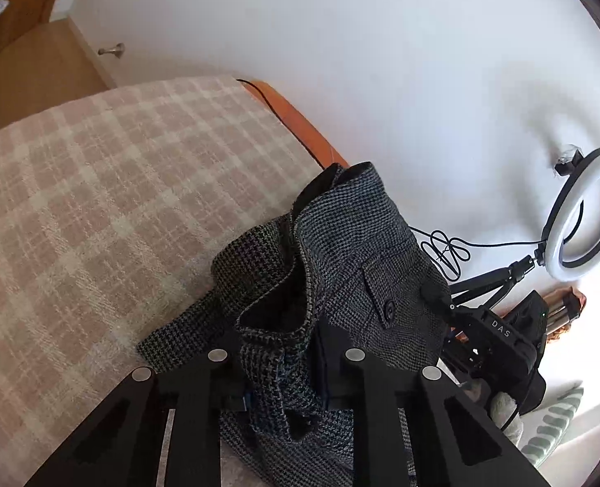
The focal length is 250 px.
What depth would a depth sensor at the camera report for the surface at (258, 133)? (in millimeters)
257mm
Are the camera and the surface at (92, 202) separated by more than 50mm?
yes
nearer the camera? the surface at (70, 205) or the surface at (375, 164)
the surface at (70, 205)
Does the gap between the lens and the surface at (495, 304) exceed 100mm?
yes
the depth at the surface at (276, 95)? (in millimeters)
358mm
Could you check if the surface at (167, 57) is closer to the camera than 800mm?
yes
